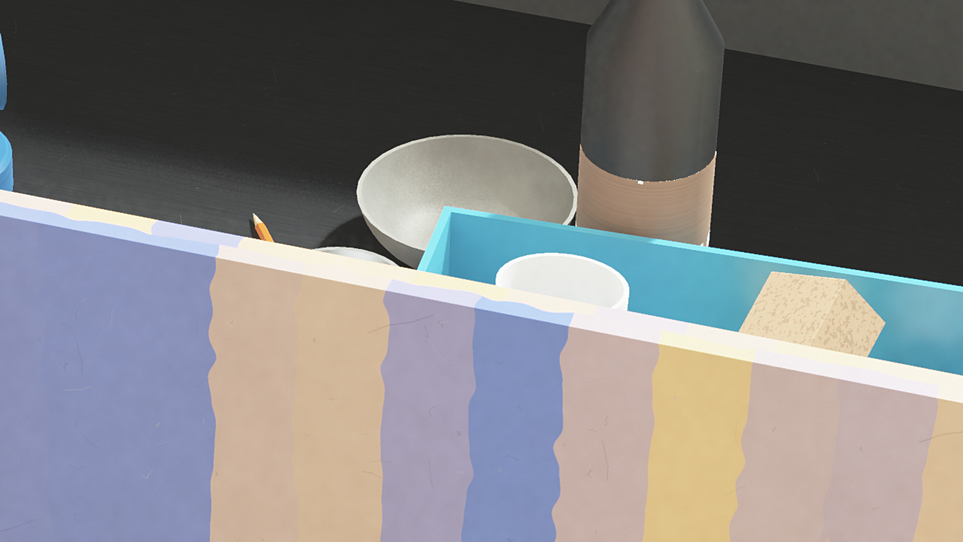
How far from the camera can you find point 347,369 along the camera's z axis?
1835 millimetres

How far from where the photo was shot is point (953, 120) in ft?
9.49

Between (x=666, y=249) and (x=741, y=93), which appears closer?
(x=666, y=249)

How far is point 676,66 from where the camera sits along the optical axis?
2484 mm

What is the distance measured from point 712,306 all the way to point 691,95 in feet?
0.47

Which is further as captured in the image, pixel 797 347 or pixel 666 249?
pixel 666 249

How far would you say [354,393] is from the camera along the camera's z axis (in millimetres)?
1842

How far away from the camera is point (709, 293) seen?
2.54 metres

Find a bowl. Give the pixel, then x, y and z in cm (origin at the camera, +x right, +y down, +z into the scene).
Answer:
(459, 180), at (-1.6, -6.3, 276.7)

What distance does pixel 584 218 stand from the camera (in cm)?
257.3

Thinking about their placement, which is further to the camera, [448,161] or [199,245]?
[448,161]

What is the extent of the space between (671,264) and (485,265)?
12.4 cm

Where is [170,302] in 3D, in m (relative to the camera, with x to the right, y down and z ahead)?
(-0.145, 0.015, 1.843)

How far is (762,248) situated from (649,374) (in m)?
0.97

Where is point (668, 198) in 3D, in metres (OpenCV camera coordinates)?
(0.120, -0.046, 2.536)

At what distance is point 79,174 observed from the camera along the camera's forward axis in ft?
9.16

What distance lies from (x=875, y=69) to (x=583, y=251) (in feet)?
1.55

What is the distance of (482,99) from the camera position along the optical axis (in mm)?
2893
